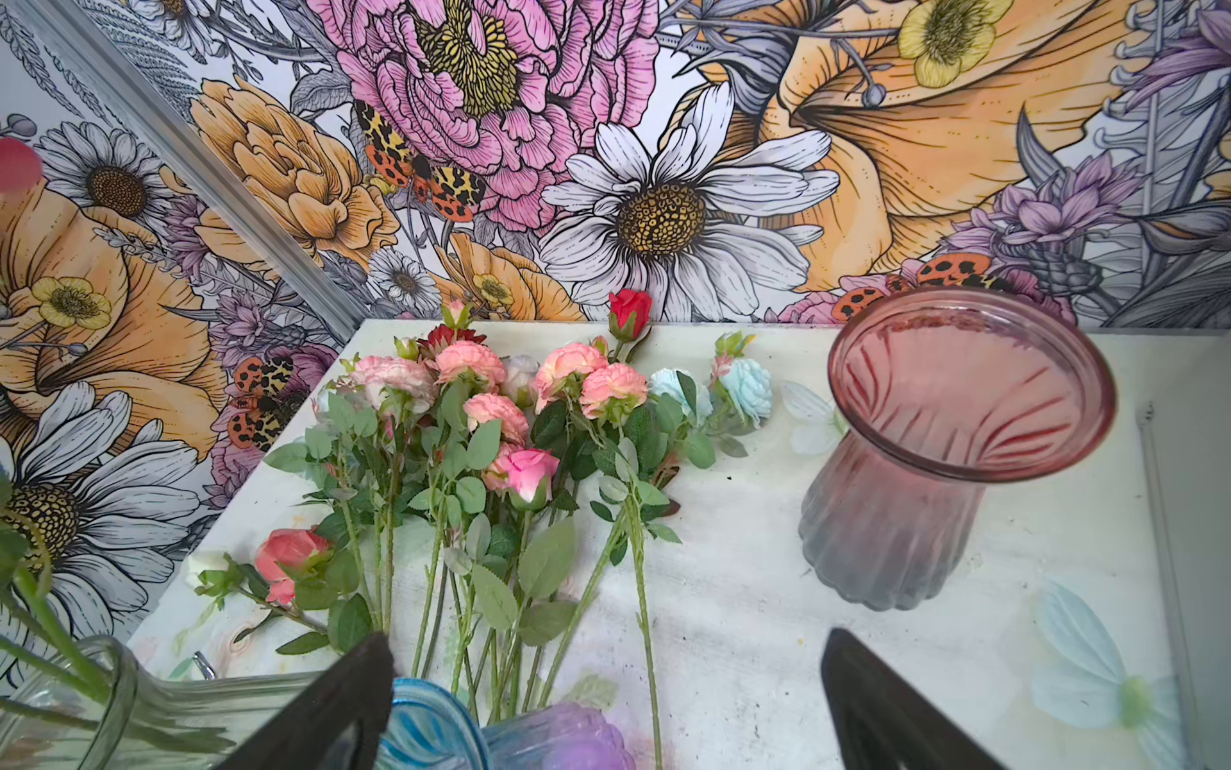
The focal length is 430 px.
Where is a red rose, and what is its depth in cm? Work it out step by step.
Pixel: (630, 303)
Edge pixels: (629, 341), (631, 289)
Span in the image = √((631 − 629)² + (341 − 289)²) = 52 px
Real span ≈ 6.1 cm
Depth = focal length × real span / span in the image = 430 × 6.1 / 52 = 50.4 cm
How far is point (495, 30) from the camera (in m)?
0.374
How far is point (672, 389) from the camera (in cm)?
42.2
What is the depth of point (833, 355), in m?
0.215
